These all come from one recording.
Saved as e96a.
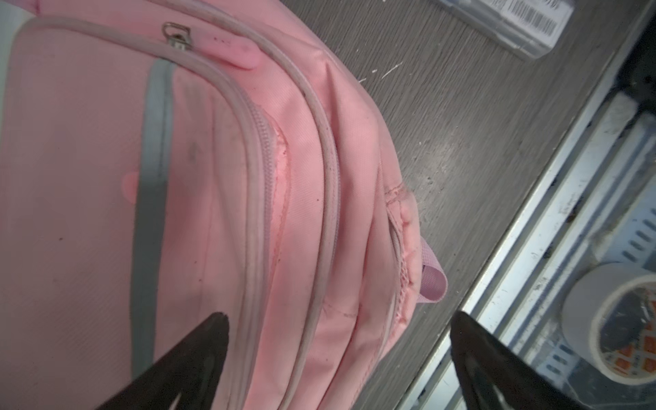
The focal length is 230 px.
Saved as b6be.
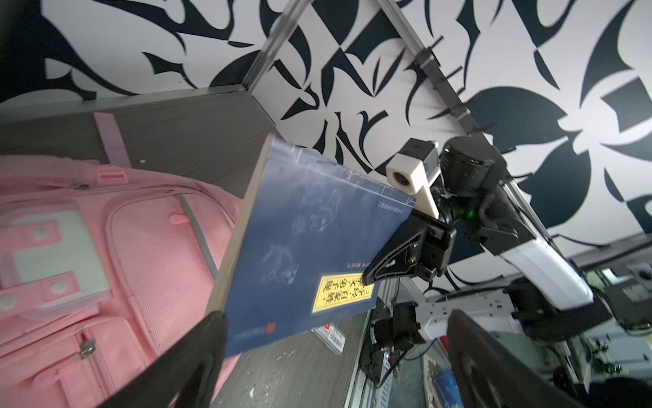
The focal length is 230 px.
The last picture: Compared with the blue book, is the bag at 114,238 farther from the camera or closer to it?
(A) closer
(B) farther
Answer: B
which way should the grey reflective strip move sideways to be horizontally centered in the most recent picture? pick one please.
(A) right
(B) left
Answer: A
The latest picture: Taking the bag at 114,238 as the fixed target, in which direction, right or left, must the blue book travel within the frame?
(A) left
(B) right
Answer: A
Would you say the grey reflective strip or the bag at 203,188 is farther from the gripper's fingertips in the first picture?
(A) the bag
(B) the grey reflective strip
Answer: B
